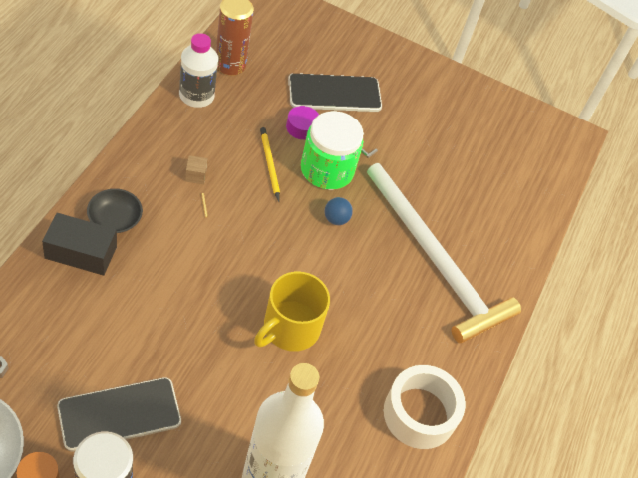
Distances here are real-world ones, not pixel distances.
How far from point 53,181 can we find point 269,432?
1.369 metres

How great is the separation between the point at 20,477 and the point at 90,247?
347 mm

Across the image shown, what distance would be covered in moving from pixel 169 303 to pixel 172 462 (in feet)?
0.771

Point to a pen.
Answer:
(270,163)

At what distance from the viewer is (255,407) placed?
1.296 meters

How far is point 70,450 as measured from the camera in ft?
4.001

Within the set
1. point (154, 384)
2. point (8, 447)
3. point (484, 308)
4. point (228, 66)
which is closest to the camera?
point (8, 447)

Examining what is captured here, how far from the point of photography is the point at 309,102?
5.288 ft

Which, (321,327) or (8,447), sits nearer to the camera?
(8,447)

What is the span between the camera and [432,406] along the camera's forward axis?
133.8 cm

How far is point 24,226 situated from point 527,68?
1439 mm

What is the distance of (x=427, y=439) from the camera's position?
1.274 metres

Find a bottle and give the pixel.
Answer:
[286,429]

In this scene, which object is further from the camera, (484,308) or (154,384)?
(484,308)

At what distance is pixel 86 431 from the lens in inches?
48.54

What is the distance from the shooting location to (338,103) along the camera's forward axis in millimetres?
1621

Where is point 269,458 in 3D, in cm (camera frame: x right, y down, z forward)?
(-5.6, 24.8, 109.4)

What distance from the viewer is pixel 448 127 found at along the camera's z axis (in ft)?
5.377

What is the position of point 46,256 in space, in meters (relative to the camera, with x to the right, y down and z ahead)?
(-0.385, 0.025, 1.369)
